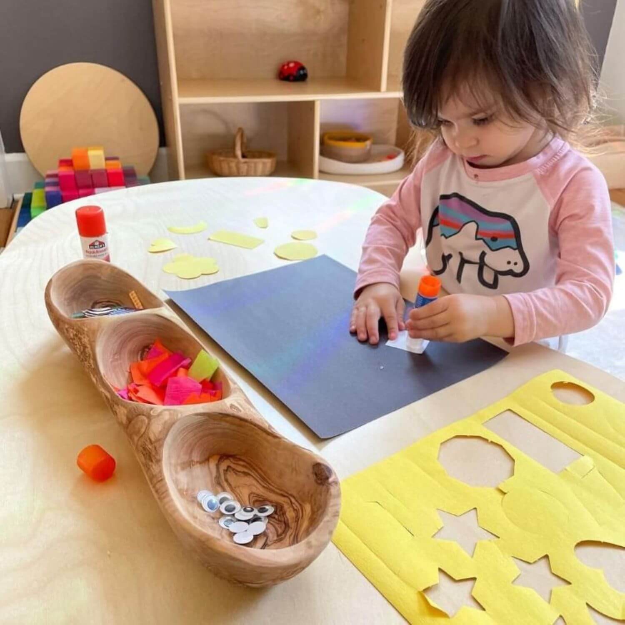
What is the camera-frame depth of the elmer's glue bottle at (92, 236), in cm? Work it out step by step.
Edges: (88, 205), (97, 259)
Real size across the view: about 6.6 cm
Size in the image = sqrt((97 - 88)^2 + (259 - 205)^2) = 55 px
Focal length: about 590 px
Distance = focal length * real size / size in the image = 590 * 6.6 / 55 = 70.8 cm
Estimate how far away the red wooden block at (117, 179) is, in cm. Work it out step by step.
Edges: (107, 178), (124, 178)
Real size across the view: about 5.2 cm
Size in the image = 124 - 107 = 17 px
Distance = focal length * real size / size in the image = 590 * 5.2 / 17 = 180.5 cm
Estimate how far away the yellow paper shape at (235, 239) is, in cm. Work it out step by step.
Edges: (212, 233), (260, 245)
Real size across the view: about 7.6 cm
Size in the image = sqrt((260 - 212)^2 + (245 - 233)^2) = 49 px
Distance = focal length * real size / size in the image = 590 * 7.6 / 49 = 91.5 cm
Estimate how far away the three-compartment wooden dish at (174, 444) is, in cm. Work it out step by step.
Edges: (44, 288), (315, 559)
Real size across the view: about 27.6 cm
Size in the image = sqrt((315 - 44)^2 + (559 - 288)^2) = 383 px
Distance = focal length * real size / size in the image = 590 * 27.6 / 383 = 42.5 cm
